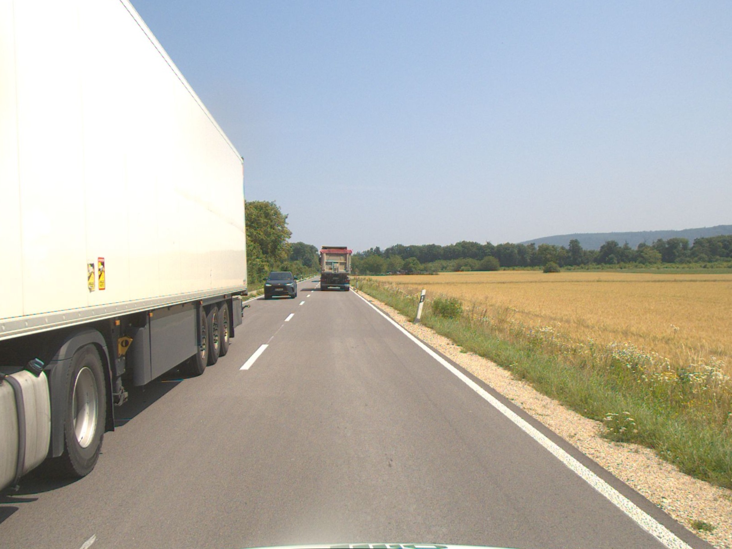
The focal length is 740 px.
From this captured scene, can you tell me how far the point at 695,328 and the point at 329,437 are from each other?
1602cm

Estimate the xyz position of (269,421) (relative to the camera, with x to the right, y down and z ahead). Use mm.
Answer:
(-1015, 1471, 7741)

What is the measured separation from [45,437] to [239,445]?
6.95 feet

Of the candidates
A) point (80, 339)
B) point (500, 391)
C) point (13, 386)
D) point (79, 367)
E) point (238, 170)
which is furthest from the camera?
point (238, 170)

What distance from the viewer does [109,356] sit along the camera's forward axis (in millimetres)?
6171

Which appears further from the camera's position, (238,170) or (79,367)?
(238,170)

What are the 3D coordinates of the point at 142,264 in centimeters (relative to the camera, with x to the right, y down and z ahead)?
(-218, -9, 714)

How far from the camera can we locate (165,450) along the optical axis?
639cm

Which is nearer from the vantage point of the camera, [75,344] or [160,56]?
[75,344]

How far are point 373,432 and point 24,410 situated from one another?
3.52 meters

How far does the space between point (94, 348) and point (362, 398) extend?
4136 millimetres

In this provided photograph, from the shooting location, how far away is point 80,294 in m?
5.27

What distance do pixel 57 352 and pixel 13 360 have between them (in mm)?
324

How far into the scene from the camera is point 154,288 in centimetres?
761

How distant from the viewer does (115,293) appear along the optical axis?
6.19 metres

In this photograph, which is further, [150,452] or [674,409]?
[674,409]

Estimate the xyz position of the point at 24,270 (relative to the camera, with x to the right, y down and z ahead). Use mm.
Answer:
(-2145, -26, 4589)

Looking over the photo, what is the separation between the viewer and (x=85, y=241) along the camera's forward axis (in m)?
5.44

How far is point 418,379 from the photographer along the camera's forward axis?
1091 centimetres

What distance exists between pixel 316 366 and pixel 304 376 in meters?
1.33

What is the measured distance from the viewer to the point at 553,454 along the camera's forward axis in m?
6.49

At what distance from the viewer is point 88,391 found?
5.46m

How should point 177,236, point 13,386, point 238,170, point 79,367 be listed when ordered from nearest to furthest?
point 13,386 → point 79,367 → point 177,236 → point 238,170
